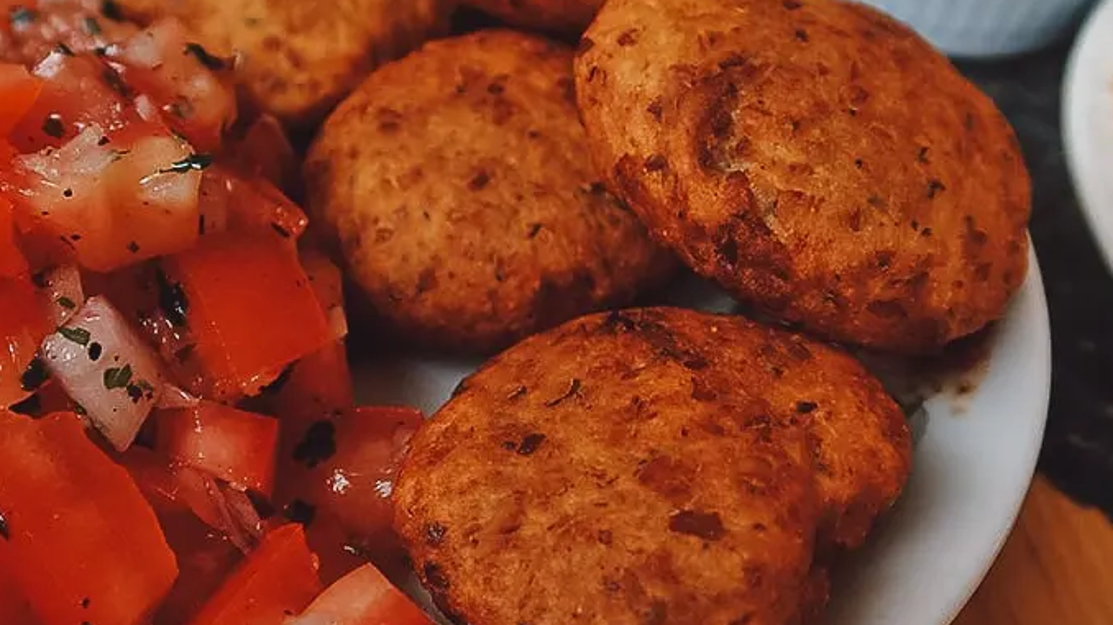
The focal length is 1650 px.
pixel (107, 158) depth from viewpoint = 8.6 inches
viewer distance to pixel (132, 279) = 9.0 inches
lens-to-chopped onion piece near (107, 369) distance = 8.5 inches
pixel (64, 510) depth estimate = 8.0 inches
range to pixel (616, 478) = 8.0 inches
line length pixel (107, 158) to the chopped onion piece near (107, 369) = 1.1 inches
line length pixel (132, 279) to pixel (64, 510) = 1.6 inches
